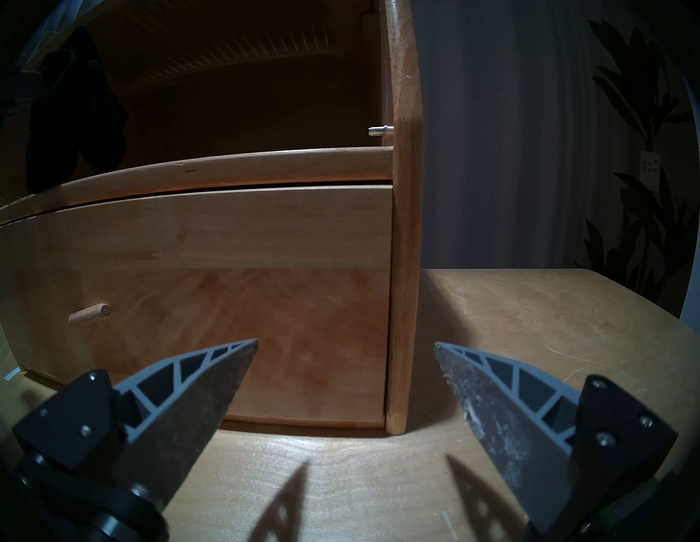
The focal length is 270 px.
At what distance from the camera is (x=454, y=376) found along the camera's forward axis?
9.2 centimetres

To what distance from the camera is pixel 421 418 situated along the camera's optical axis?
0.17 meters

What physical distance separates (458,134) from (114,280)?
97.8 cm

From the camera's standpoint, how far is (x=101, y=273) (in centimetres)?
13.3

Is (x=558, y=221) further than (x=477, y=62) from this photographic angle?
Yes

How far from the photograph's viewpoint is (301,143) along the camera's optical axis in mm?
445

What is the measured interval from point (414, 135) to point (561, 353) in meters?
0.26

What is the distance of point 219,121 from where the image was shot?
43.6cm

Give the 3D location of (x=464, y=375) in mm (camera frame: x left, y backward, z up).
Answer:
(-40, -85, -36)

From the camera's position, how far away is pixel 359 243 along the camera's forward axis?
0.12 metres

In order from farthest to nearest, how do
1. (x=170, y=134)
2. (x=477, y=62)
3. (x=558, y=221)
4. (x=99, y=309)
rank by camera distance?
(x=558, y=221), (x=477, y=62), (x=170, y=134), (x=99, y=309)

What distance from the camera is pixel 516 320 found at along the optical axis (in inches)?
11.66

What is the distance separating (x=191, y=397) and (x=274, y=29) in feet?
1.10

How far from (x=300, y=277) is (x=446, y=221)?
88.9cm

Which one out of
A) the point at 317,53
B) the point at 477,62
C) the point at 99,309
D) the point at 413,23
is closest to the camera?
the point at 413,23

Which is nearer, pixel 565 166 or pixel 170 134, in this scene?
pixel 170 134

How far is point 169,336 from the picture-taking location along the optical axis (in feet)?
0.47

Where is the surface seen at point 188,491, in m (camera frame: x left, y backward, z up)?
(0.085, -0.117, -0.121)

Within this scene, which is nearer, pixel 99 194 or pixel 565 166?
pixel 99 194

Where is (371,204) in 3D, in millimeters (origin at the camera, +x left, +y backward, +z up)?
(-11, -116, 28)

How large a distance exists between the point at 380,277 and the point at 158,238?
0.369ft

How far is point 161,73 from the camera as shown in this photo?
0.29 m

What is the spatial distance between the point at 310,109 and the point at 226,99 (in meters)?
0.15
